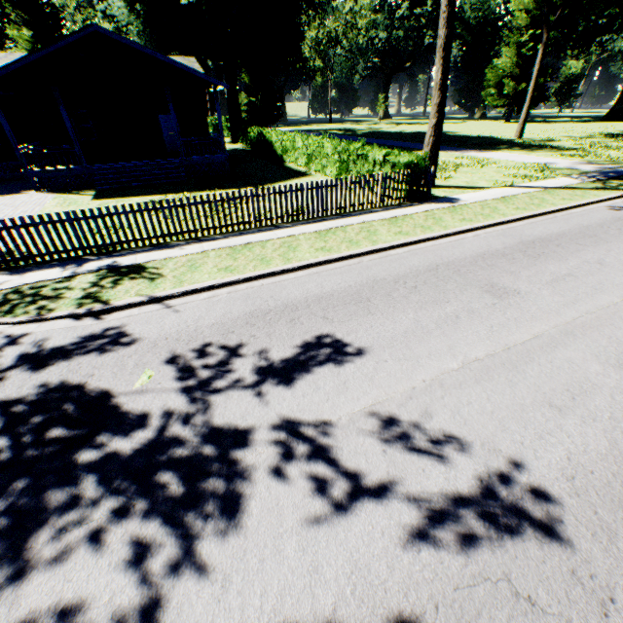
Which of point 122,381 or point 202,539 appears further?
point 122,381

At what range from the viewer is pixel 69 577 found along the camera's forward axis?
2768 mm

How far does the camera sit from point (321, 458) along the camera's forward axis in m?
3.63

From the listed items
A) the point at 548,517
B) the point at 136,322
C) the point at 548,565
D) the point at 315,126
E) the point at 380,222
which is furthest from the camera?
the point at 315,126

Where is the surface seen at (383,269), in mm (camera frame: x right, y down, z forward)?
(1791, -1060, 7797)

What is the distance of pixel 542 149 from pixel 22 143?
36.8 m

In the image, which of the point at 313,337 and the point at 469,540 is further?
the point at 313,337

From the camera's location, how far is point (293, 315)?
242 inches

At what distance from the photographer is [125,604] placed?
8.57ft

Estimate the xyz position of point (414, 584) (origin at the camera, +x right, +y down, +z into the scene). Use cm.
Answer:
(88, 233, 266)

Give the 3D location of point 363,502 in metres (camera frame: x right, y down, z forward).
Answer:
(0.54, 1.98, 3.22)

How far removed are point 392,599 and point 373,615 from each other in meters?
0.20

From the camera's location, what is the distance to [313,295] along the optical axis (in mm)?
6797

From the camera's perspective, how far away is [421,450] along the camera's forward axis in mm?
3688

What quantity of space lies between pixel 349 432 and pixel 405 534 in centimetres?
119

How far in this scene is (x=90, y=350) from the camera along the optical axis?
5.41 meters

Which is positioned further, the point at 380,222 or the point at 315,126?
the point at 315,126

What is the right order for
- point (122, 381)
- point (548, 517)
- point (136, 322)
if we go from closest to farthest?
1. point (548, 517)
2. point (122, 381)
3. point (136, 322)

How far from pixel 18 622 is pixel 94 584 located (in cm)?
55

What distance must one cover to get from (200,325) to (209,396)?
6.21 ft

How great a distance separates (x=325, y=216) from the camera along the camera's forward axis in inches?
441

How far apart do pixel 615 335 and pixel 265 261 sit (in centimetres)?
721

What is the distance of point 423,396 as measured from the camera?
14.3 ft
